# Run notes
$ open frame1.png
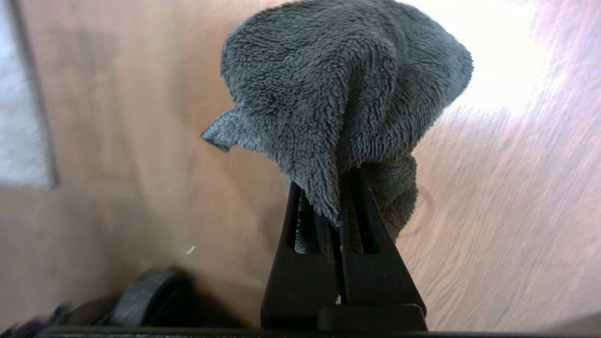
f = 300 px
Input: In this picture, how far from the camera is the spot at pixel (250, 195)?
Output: Roughly 46.4 centimeters.
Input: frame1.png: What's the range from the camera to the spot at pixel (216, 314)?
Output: Roughly 58.5 centimeters.
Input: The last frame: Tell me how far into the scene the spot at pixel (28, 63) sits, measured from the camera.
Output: Roughly 47.7 centimeters.
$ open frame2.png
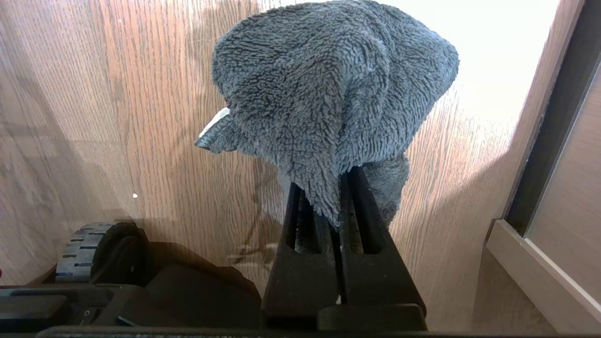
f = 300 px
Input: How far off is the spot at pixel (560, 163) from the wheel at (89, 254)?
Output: Roughly 67.1 centimeters.
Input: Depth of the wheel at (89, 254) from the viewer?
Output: Roughly 41.9 centimeters.
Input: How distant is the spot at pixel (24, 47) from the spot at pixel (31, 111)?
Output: Roughly 9.3 centimeters.
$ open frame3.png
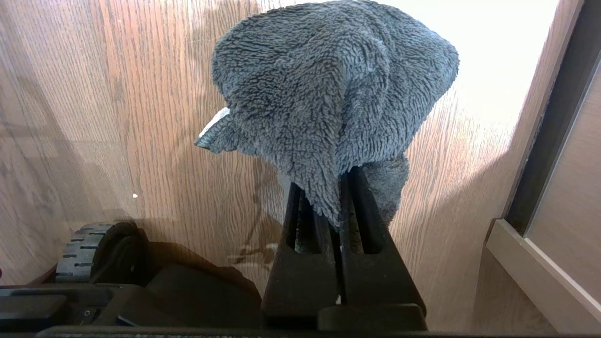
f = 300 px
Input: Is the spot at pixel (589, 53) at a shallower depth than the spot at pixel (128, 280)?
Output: Yes.
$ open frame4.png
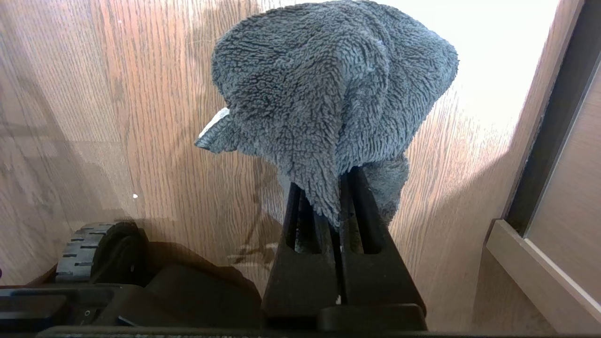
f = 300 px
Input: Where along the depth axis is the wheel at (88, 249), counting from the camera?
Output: Roughly 42.4 centimeters.
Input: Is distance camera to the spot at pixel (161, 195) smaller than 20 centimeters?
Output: No.
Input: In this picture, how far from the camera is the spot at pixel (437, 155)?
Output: Roughly 47.9 centimeters.
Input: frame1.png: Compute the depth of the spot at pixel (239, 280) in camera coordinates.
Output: Roughly 53.5 centimeters.
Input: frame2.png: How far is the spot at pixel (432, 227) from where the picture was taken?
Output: Roughly 53.4 centimeters.
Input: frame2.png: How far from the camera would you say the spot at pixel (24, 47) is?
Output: Roughly 41.5 centimeters.
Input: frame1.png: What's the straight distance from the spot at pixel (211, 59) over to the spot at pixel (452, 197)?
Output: Roughly 36.9 centimeters.
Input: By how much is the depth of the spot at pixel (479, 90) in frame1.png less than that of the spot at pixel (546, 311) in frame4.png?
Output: 6.0 centimeters.
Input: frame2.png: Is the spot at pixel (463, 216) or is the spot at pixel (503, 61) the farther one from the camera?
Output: The spot at pixel (463, 216).
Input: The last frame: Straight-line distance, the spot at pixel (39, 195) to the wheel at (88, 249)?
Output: Roughly 18.1 centimeters.
